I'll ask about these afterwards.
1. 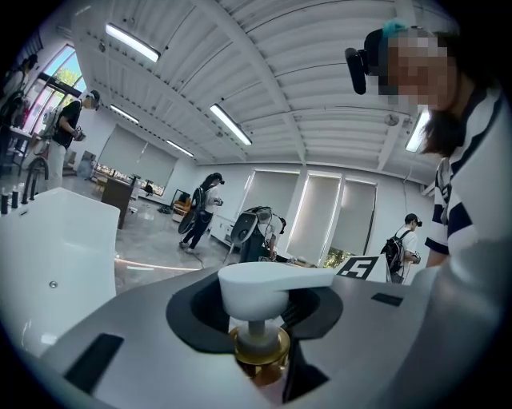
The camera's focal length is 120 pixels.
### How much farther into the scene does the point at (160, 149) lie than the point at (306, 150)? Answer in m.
around 1.65m

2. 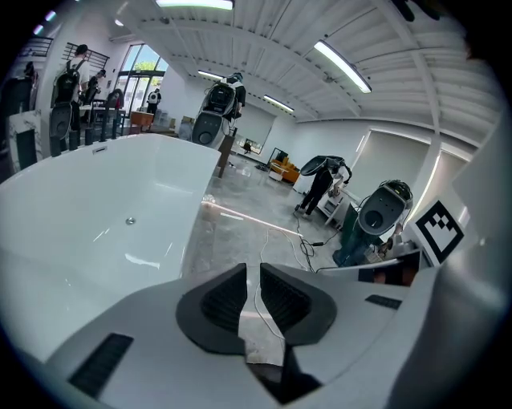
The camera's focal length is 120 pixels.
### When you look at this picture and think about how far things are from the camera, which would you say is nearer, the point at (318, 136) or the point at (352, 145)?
the point at (352, 145)

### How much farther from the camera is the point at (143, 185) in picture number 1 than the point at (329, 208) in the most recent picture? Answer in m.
1.81m

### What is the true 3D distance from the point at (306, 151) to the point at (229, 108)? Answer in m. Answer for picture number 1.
around 1.98m

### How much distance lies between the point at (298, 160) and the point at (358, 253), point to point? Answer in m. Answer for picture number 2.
around 4.23m

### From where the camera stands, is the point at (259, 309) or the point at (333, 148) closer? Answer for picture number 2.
the point at (259, 309)

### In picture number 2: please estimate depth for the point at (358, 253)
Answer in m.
around 1.04m

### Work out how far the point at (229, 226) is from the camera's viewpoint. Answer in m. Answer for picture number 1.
around 2.94m

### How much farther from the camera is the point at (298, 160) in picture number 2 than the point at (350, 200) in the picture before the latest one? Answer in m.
2.28m

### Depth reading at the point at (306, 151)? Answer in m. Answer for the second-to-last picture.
around 2.62m

